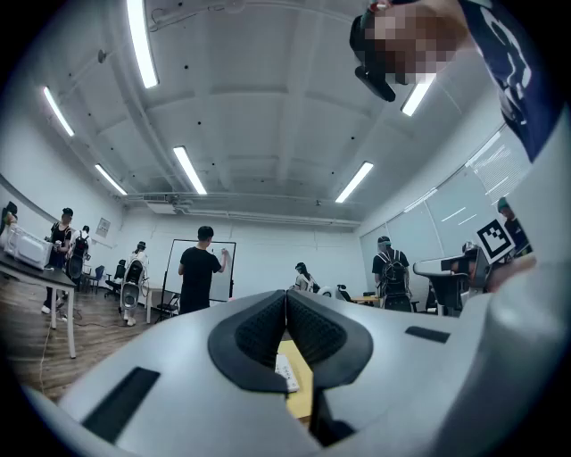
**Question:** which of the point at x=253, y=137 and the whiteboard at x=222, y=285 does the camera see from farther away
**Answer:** Looks like the point at x=253, y=137.

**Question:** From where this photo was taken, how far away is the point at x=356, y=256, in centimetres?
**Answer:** Somewhere near 400.0 centimetres.

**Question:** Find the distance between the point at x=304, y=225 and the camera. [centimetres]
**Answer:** That's 433.4 centimetres.

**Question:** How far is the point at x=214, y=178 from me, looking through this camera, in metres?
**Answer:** Somewhere near 3.639 metres.

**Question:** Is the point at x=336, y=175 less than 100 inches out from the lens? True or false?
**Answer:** false

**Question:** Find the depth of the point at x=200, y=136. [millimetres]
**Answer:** Roughly 2378 millimetres.

